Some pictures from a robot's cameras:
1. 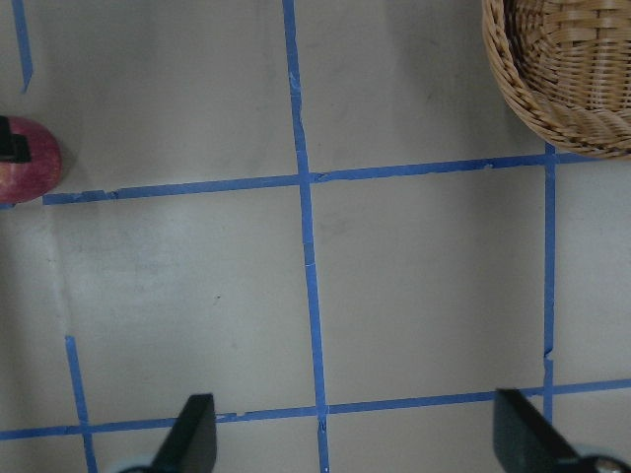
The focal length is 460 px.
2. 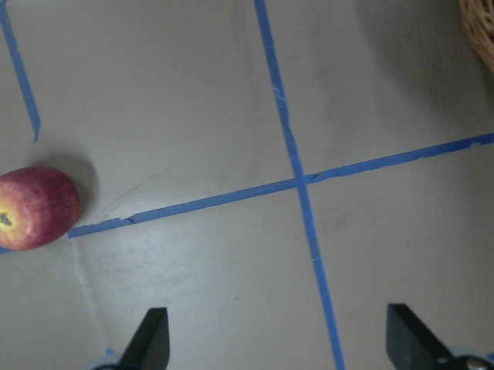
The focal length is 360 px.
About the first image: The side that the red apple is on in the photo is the left.
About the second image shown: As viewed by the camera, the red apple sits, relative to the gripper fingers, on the left.
